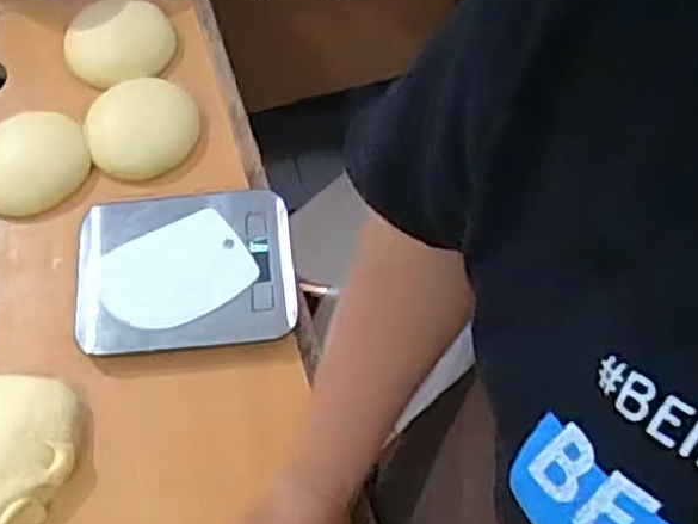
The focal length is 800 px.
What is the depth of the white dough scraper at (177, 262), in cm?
64.1
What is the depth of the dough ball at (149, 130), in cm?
72.9
